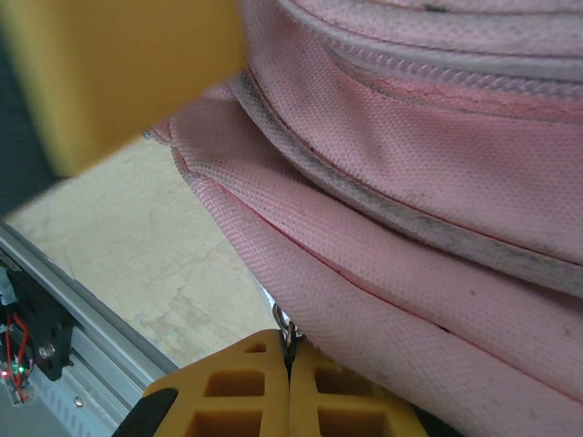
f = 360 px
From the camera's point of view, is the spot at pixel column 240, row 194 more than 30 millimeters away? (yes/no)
Yes.
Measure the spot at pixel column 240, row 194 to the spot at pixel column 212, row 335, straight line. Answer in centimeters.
Around 16 centimeters.
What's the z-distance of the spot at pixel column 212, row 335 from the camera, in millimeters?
Somewhere near 209 millimeters.
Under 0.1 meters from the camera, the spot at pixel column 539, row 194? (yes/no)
Yes.
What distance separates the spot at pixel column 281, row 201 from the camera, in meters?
The camera is 0.07 meters from the spot at pixel column 281, row 201.
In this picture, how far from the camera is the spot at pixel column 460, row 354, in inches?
2 inches.
